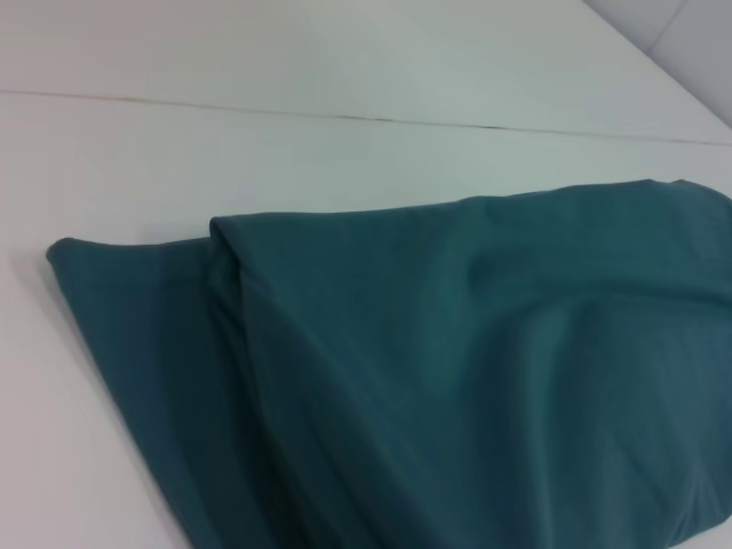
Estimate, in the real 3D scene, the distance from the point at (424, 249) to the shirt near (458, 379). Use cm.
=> 9.2
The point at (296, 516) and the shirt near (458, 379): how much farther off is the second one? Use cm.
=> 7.8
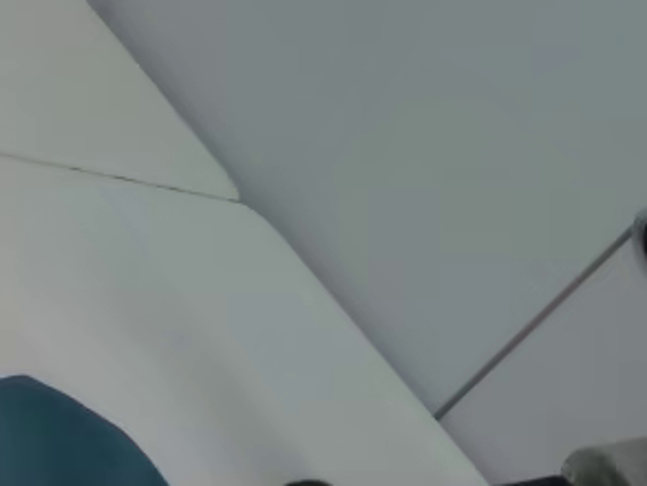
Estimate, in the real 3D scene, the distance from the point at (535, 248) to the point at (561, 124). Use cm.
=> 8.0
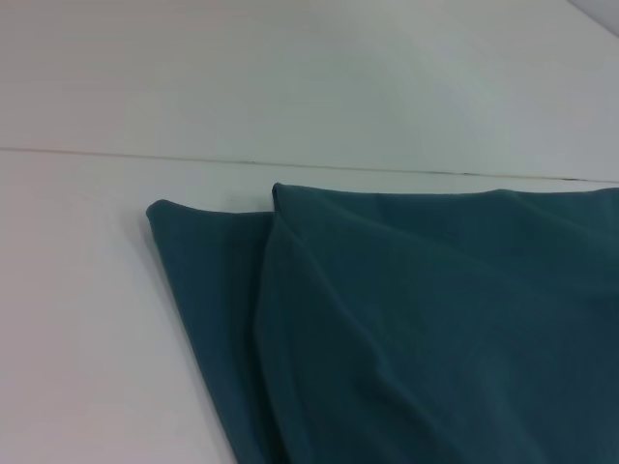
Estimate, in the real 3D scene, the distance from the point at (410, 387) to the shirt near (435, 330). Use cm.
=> 4.3
